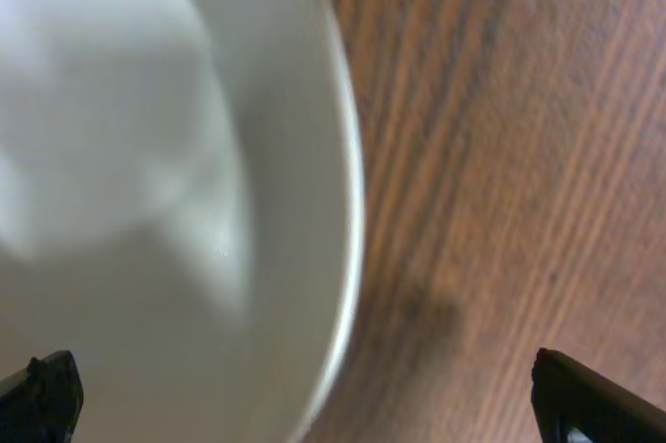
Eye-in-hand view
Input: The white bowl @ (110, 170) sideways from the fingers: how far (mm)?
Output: left: 58 mm
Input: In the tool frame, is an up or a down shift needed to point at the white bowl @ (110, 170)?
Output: up
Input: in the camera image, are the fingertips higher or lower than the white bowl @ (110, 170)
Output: lower
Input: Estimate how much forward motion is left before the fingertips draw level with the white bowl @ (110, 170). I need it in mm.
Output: 61 mm
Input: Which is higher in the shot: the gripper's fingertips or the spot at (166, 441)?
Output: the gripper's fingertips
